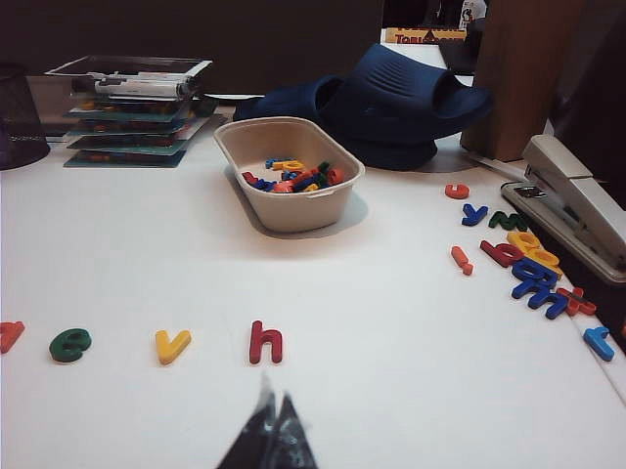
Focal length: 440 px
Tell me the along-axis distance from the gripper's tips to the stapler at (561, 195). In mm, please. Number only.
287
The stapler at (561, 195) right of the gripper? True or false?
True.
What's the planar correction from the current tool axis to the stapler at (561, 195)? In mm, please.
212 to the right; 92 down
